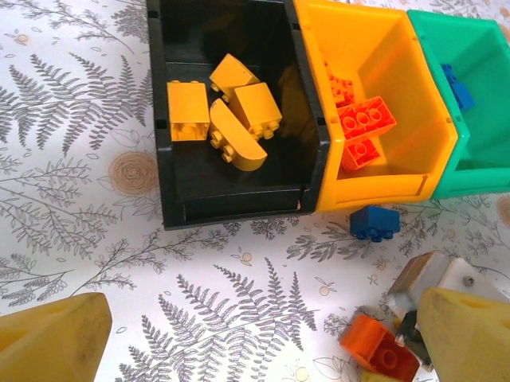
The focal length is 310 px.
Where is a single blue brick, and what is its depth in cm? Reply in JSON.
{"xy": [374, 222], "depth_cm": 26.6}
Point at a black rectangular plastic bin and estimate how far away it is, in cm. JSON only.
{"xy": [239, 212], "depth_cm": 23.5}
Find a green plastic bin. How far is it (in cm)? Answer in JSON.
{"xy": [472, 180], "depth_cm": 29.7}
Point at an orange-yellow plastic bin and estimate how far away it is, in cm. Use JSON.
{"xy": [374, 188], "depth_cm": 26.5}
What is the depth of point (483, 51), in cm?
34.0
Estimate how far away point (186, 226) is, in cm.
22.6
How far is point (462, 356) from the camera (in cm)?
7.5
